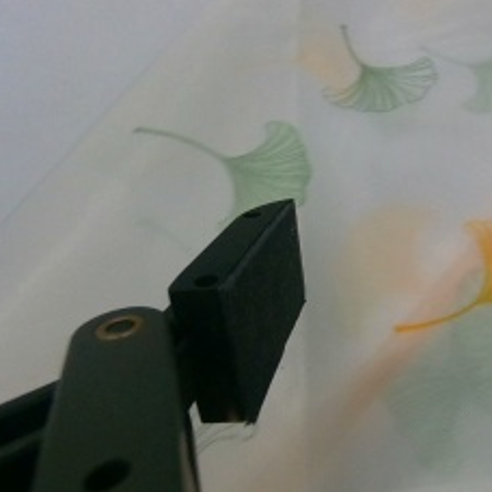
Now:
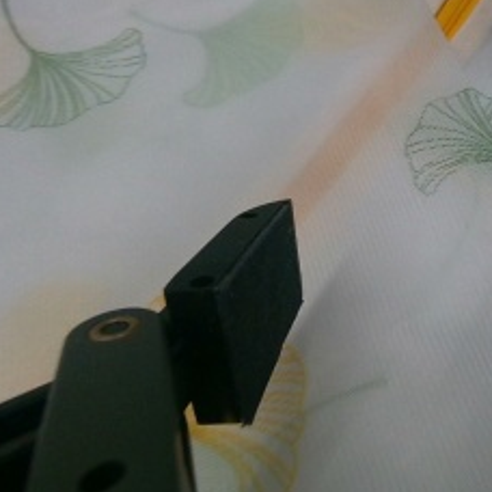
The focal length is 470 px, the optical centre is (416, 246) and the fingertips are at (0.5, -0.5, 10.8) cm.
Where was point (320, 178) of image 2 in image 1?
out of view
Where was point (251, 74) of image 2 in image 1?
out of view
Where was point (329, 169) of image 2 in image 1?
out of view
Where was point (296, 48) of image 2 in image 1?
out of view
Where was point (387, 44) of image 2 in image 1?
out of view
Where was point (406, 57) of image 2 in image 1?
out of view
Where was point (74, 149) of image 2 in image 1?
[396, 128]
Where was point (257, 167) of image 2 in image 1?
out of view
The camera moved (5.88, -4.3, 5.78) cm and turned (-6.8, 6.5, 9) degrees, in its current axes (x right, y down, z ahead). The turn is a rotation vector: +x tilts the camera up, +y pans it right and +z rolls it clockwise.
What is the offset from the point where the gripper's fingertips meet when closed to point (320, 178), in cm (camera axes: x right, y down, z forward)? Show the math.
Match in image 1: out of view, so can't triangulate
Estimated depth: about 13.2 cm
Right of the camera = (x - centre x) * depth / focal length = (320 - 416) * 13.2 / 470 = -2.7 cm
Down from the camera = (y - centre y) * depth / focal length = (178 - 246) * 13.2 / 470 = -1.9 cm
Offset = (right, down, depth) - fingertips = (-2.7, -1.9, 13.2) - (0.5, -0.5, 10.8) = (-3.2, -1.4, 2.4) cm
If I closed now, would that point be between the fingertips? no
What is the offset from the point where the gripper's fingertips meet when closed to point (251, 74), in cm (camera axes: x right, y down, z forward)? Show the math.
Match in image 1: out of view, so can't triangulate
Estimated depth: about 15.0 cm
Right of the camera = (x - centre x) * depth / focal length = (251 - 416) * 15.0 / 470 = -5.3 cm
Down from the camera = (y - centre y) * depth / focal length = (74 - 246) * 15.0 / 470 = -5.5 cm
Offset = (right, down, depth) - fingertips = (-5.3, -5.5, 15.0) - (0.5, -0.5, 10.8) = (-5.8, -5.0, 4.2) cm
If I closed now, would that point be between the fingertips? no
